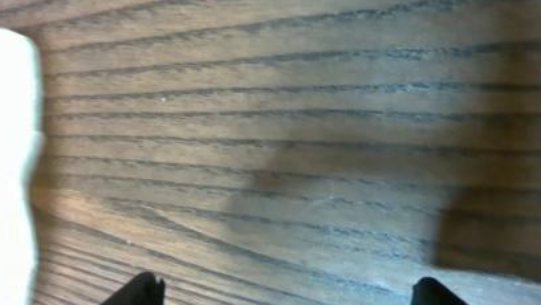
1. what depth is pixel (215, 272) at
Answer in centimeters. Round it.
14 cm.
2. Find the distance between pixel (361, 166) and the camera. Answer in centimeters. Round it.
10 cm.
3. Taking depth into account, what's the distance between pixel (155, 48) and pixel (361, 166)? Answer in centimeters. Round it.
7 cm.
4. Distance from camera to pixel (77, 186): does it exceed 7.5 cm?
Yes.
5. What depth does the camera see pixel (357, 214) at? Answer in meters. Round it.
0.11 m.
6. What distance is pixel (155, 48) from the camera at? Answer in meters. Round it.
0.12 m.
